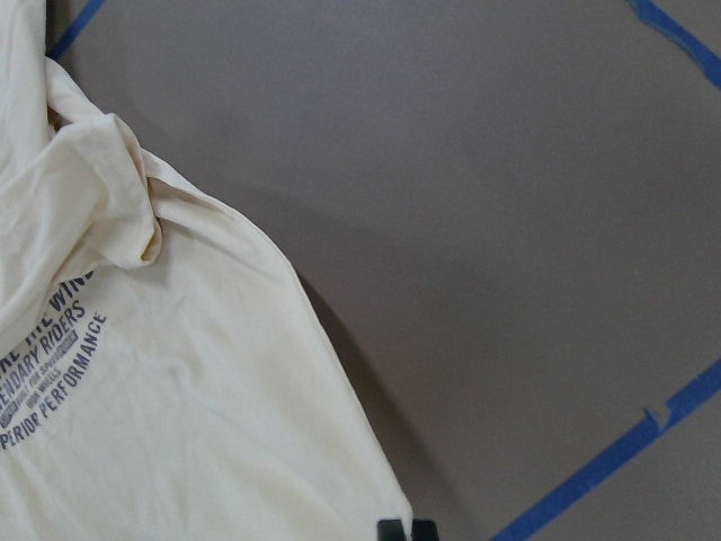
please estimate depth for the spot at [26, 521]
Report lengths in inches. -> 12.5 in.
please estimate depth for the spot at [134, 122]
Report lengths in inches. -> 13.0 in.
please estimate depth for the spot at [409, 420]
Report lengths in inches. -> 10.9 in.
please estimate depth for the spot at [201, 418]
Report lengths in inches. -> 10.9 in.
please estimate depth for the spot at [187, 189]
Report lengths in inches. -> 10.9 in.
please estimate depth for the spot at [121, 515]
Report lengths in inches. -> 11.7 in.
